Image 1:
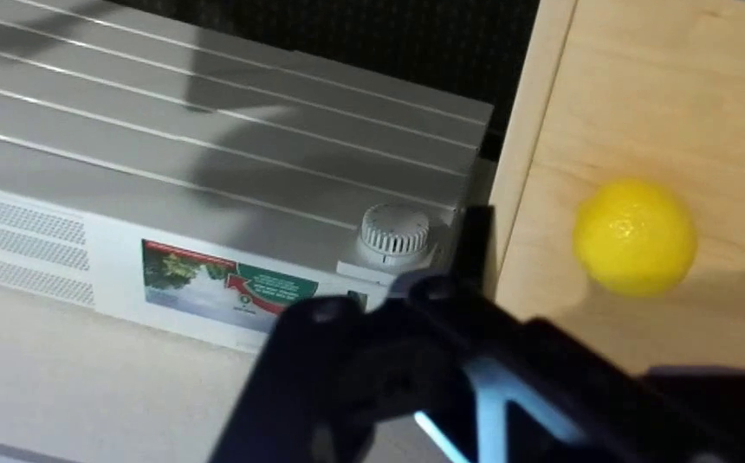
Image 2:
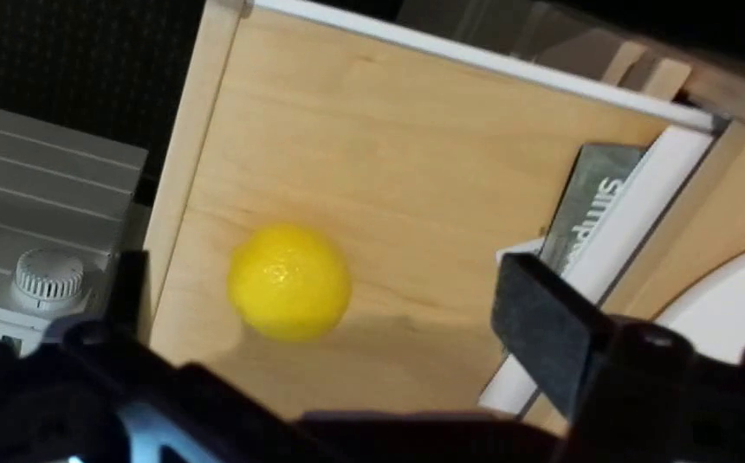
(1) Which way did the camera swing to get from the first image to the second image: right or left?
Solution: right
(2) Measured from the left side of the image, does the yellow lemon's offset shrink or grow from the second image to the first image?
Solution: grow
